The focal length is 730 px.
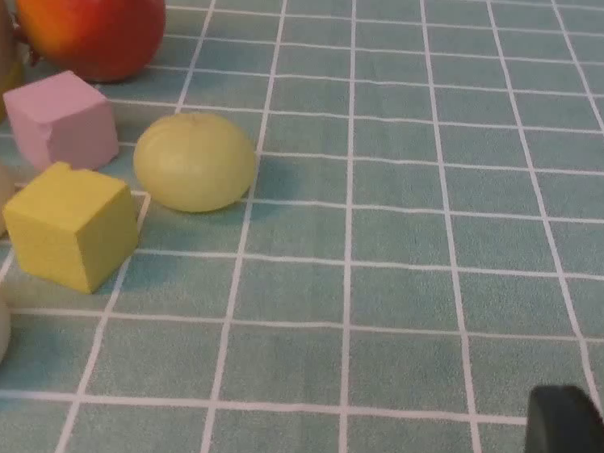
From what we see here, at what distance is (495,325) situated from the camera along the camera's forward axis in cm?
29.9

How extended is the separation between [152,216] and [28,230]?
0.064 m

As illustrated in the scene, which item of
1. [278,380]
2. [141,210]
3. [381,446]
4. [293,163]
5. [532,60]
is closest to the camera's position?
[381,446]

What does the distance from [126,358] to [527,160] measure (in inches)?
9.15

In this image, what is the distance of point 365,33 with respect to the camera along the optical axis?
1.611ft

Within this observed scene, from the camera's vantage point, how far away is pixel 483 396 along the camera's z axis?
27.1 cm

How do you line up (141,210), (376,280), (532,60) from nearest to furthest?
(376,280)
(141,210)
(532,60)

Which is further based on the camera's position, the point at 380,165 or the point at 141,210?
the point at 380,165

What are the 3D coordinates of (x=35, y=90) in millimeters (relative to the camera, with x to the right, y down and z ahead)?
(-125, -64, 359)

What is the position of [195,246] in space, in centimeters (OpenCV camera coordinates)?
(-4.7, 0.9, 33.2)

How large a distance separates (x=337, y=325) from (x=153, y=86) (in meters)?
0.207

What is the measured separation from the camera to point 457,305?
12.09 inches

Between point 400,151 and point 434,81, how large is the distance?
8.0 centimetres

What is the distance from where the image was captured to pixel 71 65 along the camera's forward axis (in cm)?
40.8

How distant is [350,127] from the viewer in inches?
16.07

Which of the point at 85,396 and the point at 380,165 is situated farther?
the point at 380,165

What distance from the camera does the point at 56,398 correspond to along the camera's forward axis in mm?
269

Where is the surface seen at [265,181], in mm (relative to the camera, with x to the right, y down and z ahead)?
(-18, -23, 370)

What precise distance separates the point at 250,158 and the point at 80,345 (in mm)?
114

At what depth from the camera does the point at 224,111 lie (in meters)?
0.416

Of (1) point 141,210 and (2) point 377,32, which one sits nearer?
(1) point 141,210

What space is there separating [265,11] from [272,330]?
28.6cm

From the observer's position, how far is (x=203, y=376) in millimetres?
277
